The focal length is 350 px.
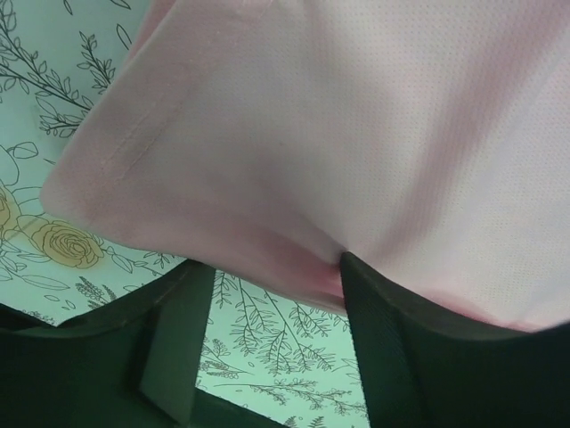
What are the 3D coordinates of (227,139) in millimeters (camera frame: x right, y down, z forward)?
(-17, -26, 115)

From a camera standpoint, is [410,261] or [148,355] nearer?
[148,355]

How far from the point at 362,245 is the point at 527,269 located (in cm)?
7.7

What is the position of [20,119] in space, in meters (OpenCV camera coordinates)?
(-0.085, -0.032, 0.114)

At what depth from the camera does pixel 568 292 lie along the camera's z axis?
0.161 meters

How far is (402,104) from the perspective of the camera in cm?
10.9

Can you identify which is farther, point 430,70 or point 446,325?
point 430,70

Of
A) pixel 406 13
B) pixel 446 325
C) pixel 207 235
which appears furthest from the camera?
pixel 207 235

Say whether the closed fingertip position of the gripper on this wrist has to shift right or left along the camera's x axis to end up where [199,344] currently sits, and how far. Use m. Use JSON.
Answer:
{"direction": "left", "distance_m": 0.027}

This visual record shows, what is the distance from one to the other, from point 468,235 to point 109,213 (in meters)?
0.139

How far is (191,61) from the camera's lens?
0.099 meters

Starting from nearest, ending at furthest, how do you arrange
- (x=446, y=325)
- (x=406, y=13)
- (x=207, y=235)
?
1. (x=446, y=325)
2. (x=406, y=13)
3. (x=207, y=235)

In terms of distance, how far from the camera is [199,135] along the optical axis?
0.375ft

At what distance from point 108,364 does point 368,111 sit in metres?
0.096

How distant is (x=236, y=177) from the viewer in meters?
0.124

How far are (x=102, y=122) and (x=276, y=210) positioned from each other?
0.065 metres

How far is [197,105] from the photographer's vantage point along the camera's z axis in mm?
109

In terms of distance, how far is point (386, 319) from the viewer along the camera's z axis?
0.277ft

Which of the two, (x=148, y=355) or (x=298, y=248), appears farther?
(x=298, y=248)

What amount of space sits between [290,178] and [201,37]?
53 millimetres

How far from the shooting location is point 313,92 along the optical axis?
0.107 m

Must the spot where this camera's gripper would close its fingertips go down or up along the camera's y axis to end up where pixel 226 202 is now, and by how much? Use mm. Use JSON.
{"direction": "up", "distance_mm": 23}

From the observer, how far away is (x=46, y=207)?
0.120 metres

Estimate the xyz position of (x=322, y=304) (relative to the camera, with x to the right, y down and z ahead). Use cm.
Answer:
(2.0, 3.9, 15.8)

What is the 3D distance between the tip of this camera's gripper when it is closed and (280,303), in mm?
32

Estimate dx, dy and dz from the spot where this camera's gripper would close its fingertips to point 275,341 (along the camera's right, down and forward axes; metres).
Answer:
(0.000, 0.049, 0.041)

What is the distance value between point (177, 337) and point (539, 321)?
179 mm
